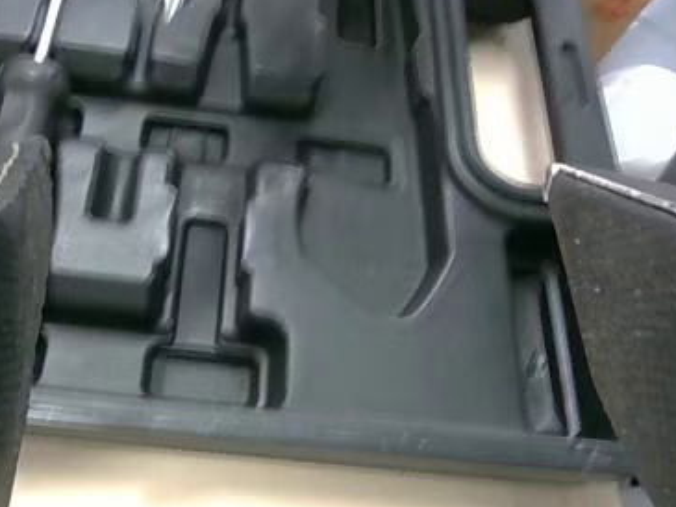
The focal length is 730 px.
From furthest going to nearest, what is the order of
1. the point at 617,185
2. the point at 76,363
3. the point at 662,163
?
the point at 662,163 > the point at 76,363 > the point at 617,185

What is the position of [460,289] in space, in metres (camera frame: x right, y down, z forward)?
(0.032, 0.009, 0.196)

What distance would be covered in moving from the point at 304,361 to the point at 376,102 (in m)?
0.09

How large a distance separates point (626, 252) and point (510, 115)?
0.547ft

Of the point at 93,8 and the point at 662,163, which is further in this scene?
the point at 662,163

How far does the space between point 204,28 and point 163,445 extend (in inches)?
5.21

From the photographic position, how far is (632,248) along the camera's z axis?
8.5 cm

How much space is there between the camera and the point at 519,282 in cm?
20.6

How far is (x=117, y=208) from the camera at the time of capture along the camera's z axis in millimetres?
183

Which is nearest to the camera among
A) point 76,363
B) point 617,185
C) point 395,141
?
point 617,185

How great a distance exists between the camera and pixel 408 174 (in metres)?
0.22

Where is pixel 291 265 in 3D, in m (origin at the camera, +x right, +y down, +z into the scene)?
(-0.012, 0.003, 0.187)

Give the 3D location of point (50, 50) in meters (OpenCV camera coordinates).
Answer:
(-0.085, -0.060, 0.204)

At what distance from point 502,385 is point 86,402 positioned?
0.10 m

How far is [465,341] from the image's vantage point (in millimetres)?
186

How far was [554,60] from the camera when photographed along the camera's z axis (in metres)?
0.24

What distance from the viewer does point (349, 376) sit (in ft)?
0.57

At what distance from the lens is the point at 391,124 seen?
22.4 centimetres

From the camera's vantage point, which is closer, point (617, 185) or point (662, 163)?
point (617, 185)

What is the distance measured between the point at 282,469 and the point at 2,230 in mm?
112

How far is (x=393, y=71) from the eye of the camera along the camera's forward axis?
235 millimetres

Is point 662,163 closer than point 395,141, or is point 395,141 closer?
point 395,141

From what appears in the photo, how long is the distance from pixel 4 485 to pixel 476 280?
145mm
